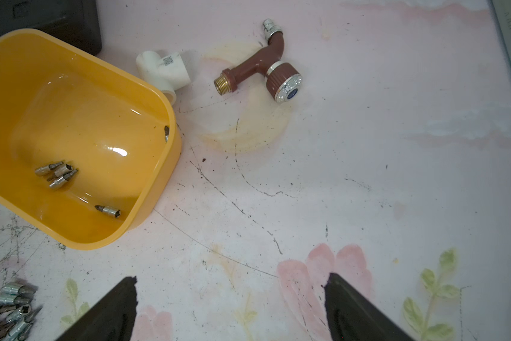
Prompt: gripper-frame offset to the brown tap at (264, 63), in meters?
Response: 0.042 right, 0.087 up and 0.216 forward

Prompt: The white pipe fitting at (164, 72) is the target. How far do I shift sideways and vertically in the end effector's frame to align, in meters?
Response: 0.080 left and 0.079 up

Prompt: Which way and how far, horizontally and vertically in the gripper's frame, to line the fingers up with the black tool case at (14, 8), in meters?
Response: 0.255 left and 0.142 up

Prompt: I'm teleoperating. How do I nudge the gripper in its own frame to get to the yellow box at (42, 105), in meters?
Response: 0.261 left, 0.039 up and 0.223 forward

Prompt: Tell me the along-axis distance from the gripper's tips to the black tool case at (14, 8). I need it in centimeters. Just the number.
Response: 22.6

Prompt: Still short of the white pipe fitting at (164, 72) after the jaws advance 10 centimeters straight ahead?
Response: Yes

